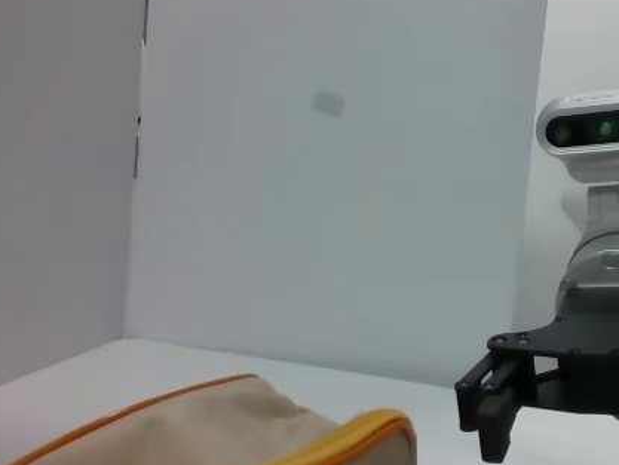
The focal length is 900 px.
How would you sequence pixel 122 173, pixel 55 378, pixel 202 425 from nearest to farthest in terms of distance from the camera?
pixel 202 425
pixel 55 378
pixel 122 173

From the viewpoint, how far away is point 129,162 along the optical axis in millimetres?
948

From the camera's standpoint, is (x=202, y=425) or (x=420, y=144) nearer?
(x=202, y=425)

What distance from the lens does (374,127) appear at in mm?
890

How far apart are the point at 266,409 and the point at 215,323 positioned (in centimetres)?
58.9

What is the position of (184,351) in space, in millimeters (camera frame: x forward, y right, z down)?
(947, -129, 123)

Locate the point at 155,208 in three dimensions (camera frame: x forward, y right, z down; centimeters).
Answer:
(95.9, -16.2, -2.5)

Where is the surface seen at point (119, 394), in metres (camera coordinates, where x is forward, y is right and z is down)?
(0.792, -0.163, 0.140)

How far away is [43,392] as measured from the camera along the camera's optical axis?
0.783 meters

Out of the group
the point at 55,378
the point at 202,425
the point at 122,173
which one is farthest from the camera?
the point at 122,173

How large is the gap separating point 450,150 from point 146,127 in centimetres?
31.8

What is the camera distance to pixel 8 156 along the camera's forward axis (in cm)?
76.7

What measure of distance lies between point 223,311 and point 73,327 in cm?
15.1

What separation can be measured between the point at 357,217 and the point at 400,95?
128 millimetres

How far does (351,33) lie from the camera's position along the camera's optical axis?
2.904 ft

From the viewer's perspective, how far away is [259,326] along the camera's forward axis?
94.4 cm

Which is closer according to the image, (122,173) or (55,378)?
(55,378)

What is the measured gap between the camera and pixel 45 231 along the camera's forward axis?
0.830 metres

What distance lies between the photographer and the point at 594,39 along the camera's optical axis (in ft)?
5.447

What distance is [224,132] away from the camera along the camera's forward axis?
0.930 meters

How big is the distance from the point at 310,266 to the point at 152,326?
0.188m

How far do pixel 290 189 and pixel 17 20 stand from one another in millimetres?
303

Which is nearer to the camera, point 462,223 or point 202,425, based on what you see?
point 202,425
